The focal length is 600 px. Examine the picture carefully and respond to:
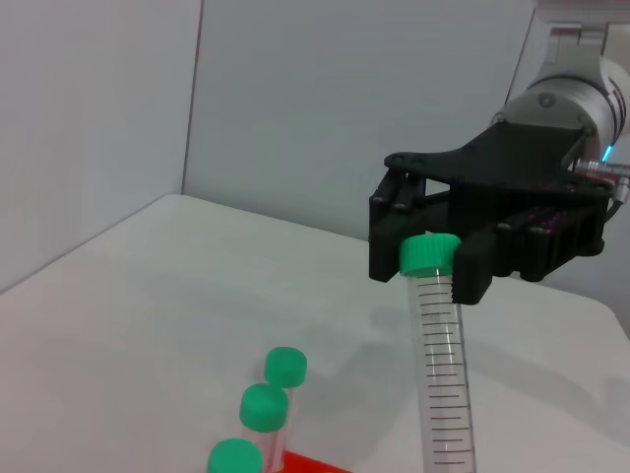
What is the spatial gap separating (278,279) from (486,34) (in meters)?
0.364

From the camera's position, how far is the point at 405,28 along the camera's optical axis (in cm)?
69.9

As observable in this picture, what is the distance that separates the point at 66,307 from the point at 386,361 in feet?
0.911

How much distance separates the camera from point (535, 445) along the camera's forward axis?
18.02 inches

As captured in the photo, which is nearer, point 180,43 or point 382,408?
point 382,408

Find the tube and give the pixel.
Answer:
(438, 374)

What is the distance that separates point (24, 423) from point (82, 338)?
101mm

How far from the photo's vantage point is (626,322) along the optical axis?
2.503 feet

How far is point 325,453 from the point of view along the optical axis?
0.407 m

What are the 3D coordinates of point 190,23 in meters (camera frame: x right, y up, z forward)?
(-0.139, 0.255, 0.712)

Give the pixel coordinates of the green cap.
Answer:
(428, 254)

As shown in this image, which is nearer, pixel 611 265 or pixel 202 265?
pixel 202 265

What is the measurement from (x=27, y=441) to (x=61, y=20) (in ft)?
1.042

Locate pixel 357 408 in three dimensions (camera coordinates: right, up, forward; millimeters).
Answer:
(38, -129, 459)

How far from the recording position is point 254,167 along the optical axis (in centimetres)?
80.1

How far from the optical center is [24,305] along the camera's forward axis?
50.0cm

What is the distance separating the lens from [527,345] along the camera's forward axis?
1.991ft

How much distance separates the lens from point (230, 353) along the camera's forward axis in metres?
0.494

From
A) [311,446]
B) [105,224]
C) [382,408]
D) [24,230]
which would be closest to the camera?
[311,446]
